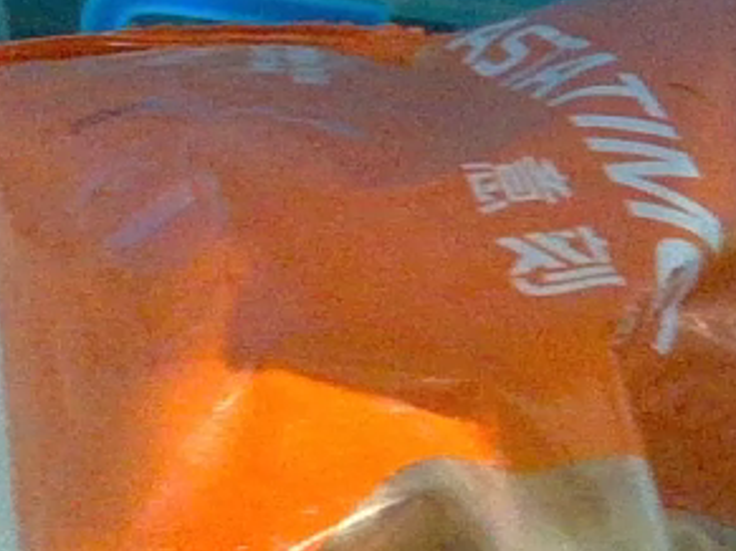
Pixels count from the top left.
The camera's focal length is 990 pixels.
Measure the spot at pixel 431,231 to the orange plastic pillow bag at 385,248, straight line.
0.7 cm

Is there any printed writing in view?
Yes, there is.

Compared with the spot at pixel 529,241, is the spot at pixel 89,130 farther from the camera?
yes

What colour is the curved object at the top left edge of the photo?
It is bright blue.

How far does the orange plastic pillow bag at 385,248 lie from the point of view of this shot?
13.5 cm

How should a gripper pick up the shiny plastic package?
Grip it gently so that the thin plastic doesn't tear and the contents aren't crushed.

